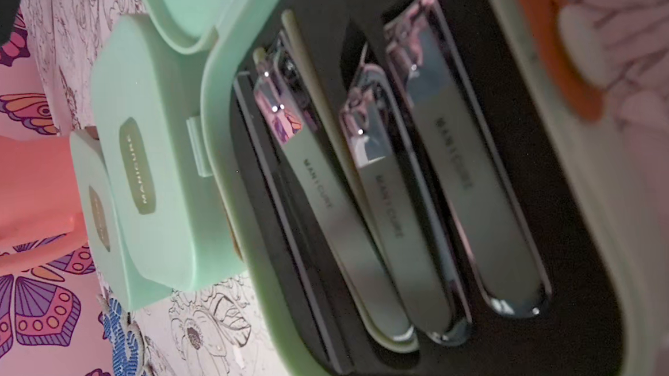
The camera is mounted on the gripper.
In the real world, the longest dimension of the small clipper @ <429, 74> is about 5.6 cm.
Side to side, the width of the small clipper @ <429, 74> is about 1.1 cm.
